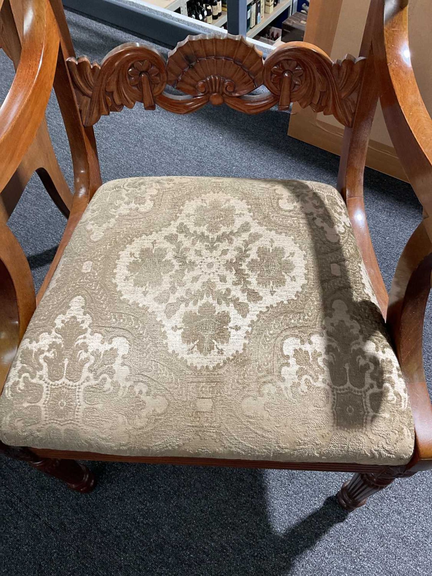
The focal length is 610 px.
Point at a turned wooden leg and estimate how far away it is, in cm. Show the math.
Pixel: (367, 486)
Edge pixels: (338, 501), (404, 467)
Span in the image = √((404 − 338)² + (501 − 467)²) = 74 px
Actual span ≈ 10.0 cm
Distance from the camera = focal length × actual span ÷ span in the image = 610 × 10.0 ÷ 74 = 82.4 cm
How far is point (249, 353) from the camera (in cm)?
68.6
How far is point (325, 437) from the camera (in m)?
0.653
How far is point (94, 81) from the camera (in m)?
0.770
